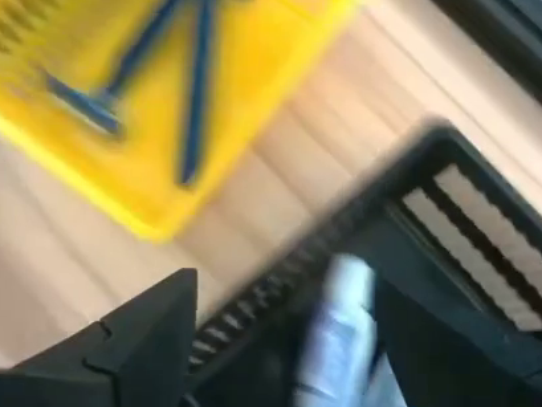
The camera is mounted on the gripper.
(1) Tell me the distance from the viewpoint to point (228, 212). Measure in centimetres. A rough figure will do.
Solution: 20 cm.
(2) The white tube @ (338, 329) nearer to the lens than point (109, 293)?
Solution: Yes
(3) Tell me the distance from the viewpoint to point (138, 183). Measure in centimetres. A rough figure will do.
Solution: Close to 19 cm.
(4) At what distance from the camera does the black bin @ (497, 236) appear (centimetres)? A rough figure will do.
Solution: Close to 17 cm.
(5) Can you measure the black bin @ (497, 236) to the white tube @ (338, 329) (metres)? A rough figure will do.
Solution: Approximately 0.07 m.
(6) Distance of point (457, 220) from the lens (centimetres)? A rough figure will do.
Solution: Estimated at 18 cm.
